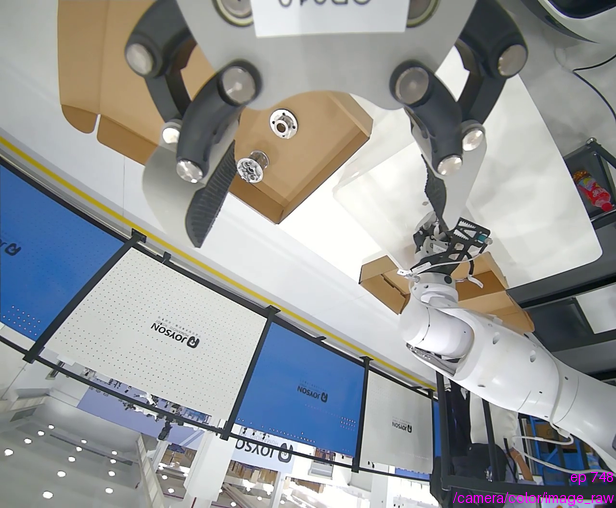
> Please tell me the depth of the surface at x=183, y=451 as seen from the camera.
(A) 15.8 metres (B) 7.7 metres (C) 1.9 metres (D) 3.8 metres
(D)
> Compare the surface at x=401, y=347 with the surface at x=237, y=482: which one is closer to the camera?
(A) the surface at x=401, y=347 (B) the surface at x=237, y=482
(A)
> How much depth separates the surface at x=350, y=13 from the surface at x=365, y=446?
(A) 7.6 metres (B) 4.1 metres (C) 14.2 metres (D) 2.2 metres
(D)
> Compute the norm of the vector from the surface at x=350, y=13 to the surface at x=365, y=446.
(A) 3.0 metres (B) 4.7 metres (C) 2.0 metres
(A)
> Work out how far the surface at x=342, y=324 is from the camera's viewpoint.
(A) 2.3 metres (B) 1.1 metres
(A)
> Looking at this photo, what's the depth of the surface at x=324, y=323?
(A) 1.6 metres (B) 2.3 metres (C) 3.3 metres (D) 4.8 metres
(B)
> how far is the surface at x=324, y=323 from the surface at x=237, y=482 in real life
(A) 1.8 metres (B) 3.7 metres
(B)
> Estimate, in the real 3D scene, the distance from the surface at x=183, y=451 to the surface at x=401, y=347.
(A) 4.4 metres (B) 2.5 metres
(A)
